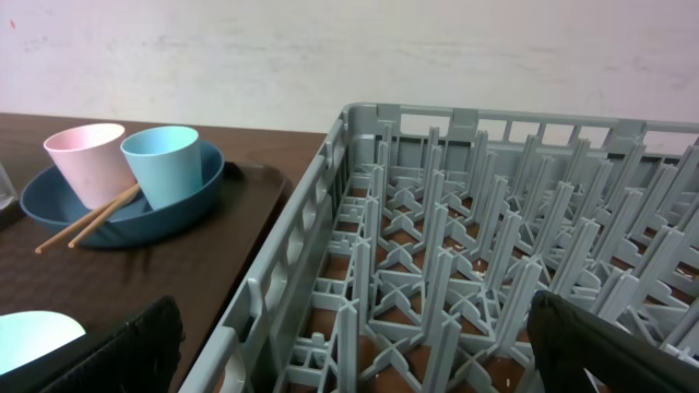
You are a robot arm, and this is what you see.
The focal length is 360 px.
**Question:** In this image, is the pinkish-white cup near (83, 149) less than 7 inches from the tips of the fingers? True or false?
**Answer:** False.

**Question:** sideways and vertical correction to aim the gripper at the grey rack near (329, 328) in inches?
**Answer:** Left: 0.6 inches, then down: 5.5 inches.

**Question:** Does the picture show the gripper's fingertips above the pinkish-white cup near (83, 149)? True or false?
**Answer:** False.

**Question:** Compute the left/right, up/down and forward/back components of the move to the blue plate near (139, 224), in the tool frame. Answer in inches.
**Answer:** Left: 7.8 inches, then down: 3.7 inches, then forward: 8.7 inches.

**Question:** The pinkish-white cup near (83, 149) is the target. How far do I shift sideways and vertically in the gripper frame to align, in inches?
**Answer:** Left: 10.4 inches, then down: 1.3 inches.

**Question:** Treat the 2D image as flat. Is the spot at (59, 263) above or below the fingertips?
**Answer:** Above.

